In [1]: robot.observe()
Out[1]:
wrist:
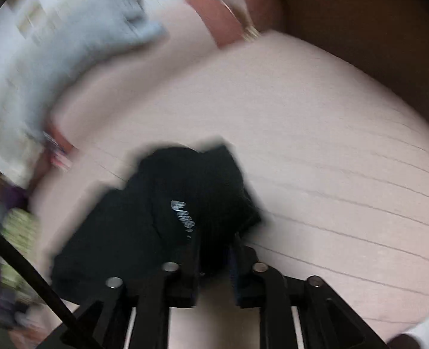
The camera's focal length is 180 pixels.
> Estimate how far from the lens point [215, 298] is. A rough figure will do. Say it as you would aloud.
Fifteen centimetres.
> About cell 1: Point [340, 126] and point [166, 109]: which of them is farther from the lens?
Point [166, 109].
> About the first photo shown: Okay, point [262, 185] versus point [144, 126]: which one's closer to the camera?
Point [262, 185].
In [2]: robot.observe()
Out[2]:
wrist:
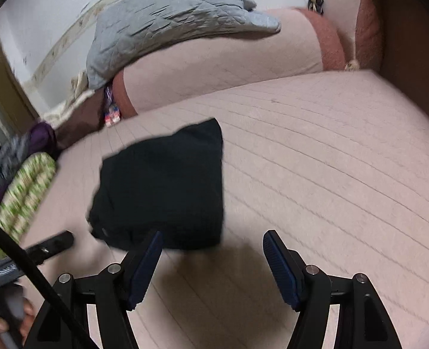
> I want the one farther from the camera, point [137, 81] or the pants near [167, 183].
Point [137, 81].
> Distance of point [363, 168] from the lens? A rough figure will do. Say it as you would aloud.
Eighteen centimetres.
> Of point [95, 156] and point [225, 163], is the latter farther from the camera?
Nope.
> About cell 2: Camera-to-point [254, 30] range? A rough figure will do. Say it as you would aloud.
Thirty-eight centimetres.
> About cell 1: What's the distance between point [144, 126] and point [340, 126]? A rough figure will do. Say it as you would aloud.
Thirty-eight centimetres.
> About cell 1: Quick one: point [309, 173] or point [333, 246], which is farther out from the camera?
Point [309, 173].
